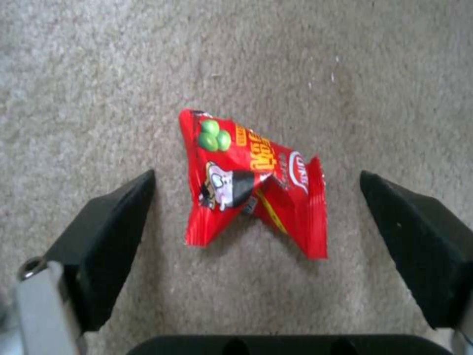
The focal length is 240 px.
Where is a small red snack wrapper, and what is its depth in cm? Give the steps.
Position in the image: (242, 171)
Opposite edges: (189, 177), (324, 192)
Apparent size = √((324 − 189)² + (192 − 177)²) = 136 px
Actual size ≈ 6.2 cm
Depth = focal length × actual size / apparent size = 240 × 6.2 / 136 = 10.9 cm
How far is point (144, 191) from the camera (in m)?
0.106
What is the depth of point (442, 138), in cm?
13.6
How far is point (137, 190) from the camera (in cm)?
10.0
